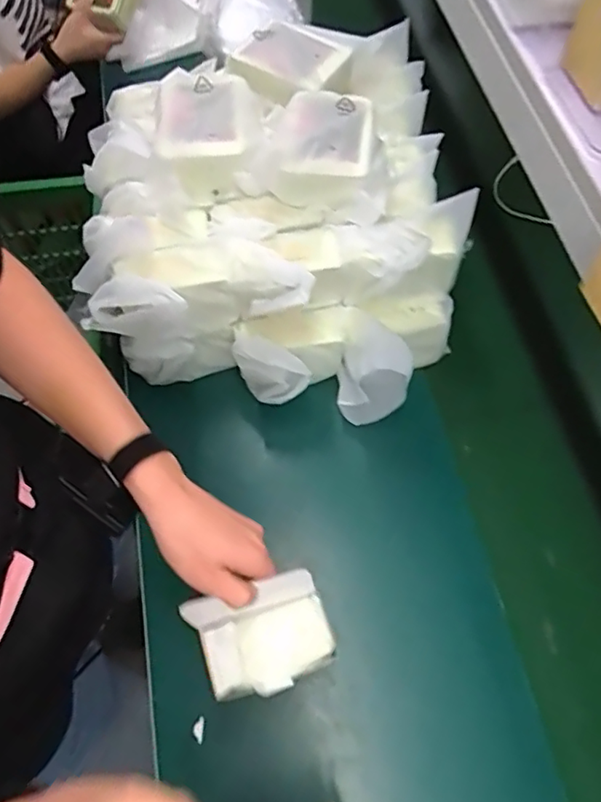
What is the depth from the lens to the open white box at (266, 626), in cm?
50.9
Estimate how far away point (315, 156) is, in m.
0.67
